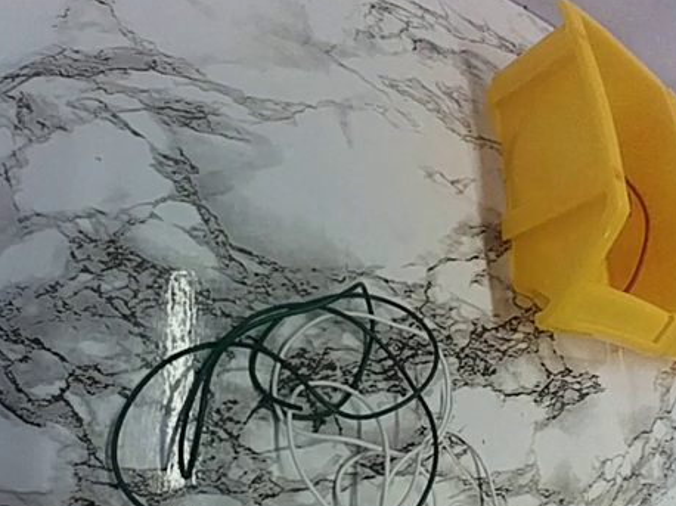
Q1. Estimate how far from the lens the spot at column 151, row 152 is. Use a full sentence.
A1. In this image, the depth of the spot at column 151, row 152 is roughly 180 mm.

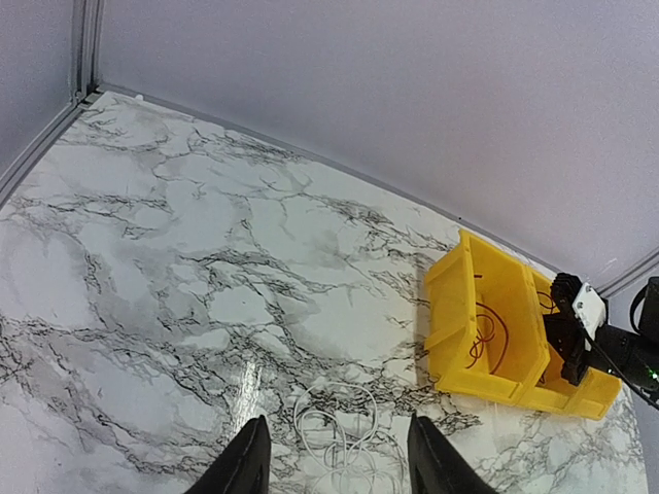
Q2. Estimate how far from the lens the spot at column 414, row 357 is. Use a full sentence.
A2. In this image, the depth of the spot at column 414, row 357 is roughly 352 mm.

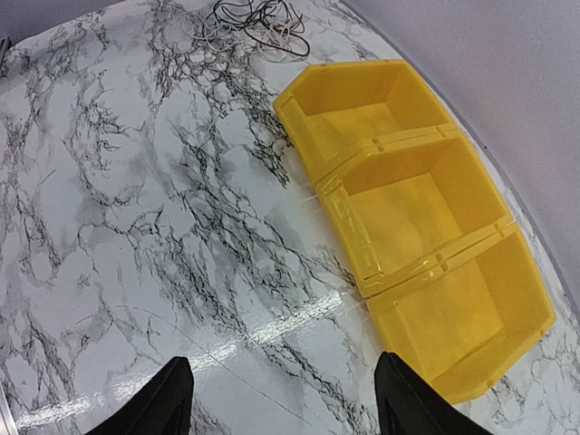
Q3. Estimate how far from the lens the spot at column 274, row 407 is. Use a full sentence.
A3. In this image, the depth of the spot at column 274, row 407 is roughly 243 mm.

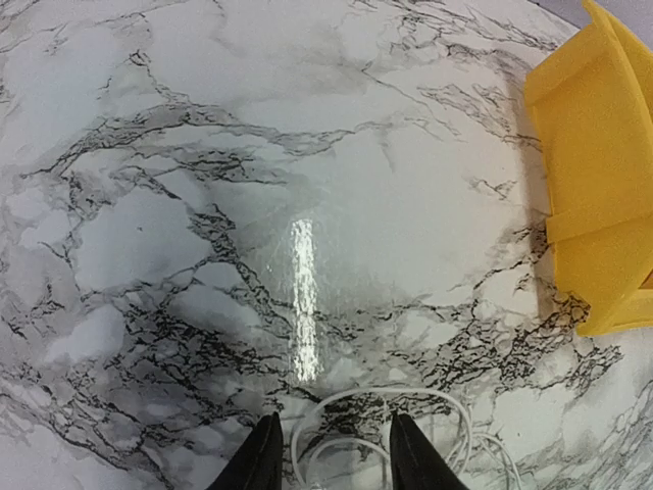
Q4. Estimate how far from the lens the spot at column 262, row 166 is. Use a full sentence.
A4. In this image, the depth of the spot at column 262, row 166 is roughly 139 mm.

